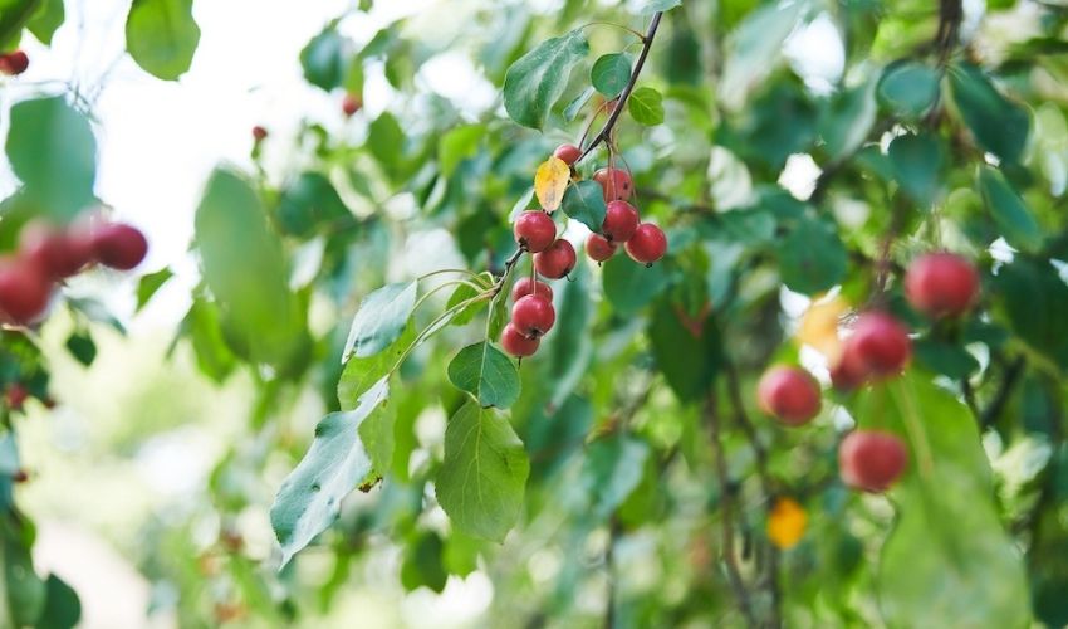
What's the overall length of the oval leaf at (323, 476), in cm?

6 cm, roughly.

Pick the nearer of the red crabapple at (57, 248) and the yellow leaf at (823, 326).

The red crabapple is nearer.

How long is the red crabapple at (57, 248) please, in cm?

Around 2 cm, longest side.

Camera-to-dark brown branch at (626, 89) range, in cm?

Somewhere near 45 cm.

